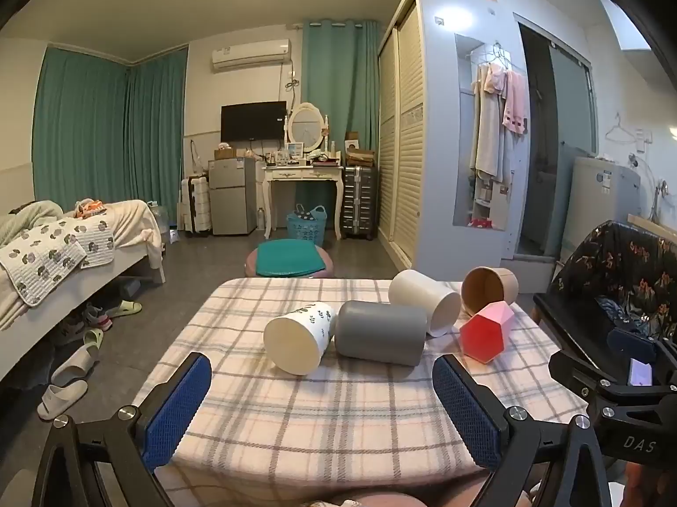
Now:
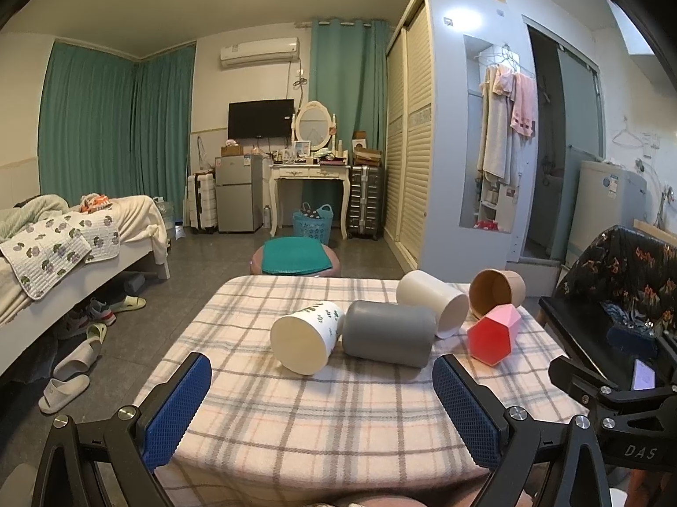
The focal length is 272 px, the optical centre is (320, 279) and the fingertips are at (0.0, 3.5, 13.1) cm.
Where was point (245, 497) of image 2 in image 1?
[242, 497]
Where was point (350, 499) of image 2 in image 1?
[346, 496]
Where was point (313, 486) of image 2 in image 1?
[309, 485]
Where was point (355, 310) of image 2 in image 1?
[347, 310]
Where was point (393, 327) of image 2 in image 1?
[385, 326]
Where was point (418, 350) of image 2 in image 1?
[410, 349]
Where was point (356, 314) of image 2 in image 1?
[348, 314]
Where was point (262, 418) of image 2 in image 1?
[257, 419]
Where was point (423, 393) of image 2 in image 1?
[416, 392]
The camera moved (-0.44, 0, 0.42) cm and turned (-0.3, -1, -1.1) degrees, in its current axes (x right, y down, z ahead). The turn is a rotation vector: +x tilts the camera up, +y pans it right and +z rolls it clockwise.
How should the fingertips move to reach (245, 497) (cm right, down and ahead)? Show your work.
Same point in image 1: (242, 497)
Lens distortion: too large to triangulate
Depth ≈ 18.9 cm
Right of the camera ≈ -7.2 cm
Down from the camera ≈ 20.9 cm
From the fingertips = (right, down, depth) − fingertips = (-7.2, 20.9, 18.9) − (0.0, 3.5, 13.1) = (-7.2, 17.4, 5.8) cm
Between the fingers? no
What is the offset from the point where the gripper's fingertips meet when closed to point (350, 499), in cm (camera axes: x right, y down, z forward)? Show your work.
Same point in image 1: (346, 496)
Lens distortion: too large to triangulate
Depth ≈ 17.5 cm
Right of the camera ≈ 2.6 cm
Down from the camera ≈ 19.0 cm
From the fingertips = (right, down, depth) − fingertips = (2.6, 19.0, 17.5) − (0.0, 3.5, 13.1) = (2.6, 15.5, 4.4) cm
Between the fingers? no
